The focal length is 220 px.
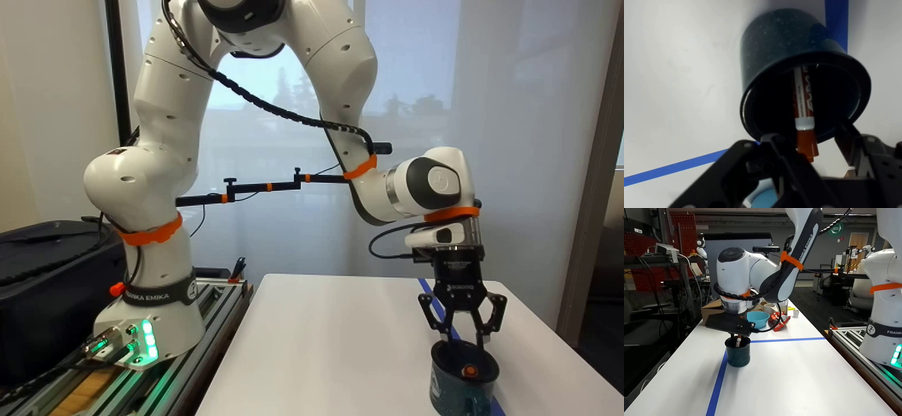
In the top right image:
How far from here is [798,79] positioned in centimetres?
18.7

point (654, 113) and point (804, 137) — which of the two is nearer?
point (804, 137)

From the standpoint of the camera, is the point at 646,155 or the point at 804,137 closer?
the point at 804,137

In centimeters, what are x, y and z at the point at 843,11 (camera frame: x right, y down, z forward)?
(8.1, -9.3, 21.5)

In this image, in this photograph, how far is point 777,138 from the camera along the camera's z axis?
12.8cm

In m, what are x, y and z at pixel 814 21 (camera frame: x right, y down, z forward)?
(0.046, -0.074, 0.191)

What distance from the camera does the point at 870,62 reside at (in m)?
0.26

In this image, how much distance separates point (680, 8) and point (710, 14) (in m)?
0.03

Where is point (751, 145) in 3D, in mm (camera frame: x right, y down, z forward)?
(-6, 23, 119)

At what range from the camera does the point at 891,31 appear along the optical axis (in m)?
0.23

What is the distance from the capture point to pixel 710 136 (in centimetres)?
31.8

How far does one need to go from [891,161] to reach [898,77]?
0.23 metres

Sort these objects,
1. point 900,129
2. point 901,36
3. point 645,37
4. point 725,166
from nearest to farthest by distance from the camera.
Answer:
point 725,166
point 645,37
point 901,36
point 900,129

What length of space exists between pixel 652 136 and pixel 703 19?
183 millimetres

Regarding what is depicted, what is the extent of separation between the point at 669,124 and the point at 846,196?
10.21 inches

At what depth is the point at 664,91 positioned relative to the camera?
0.25 metres

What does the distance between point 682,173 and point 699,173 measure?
26mm

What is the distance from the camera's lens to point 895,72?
0.908 feet

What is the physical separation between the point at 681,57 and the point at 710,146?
0.503ft

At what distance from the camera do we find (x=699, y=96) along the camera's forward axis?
10.48 inches

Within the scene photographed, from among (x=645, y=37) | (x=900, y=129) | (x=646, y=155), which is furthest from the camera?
(x=900, y=129)

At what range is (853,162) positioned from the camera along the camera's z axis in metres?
0.13
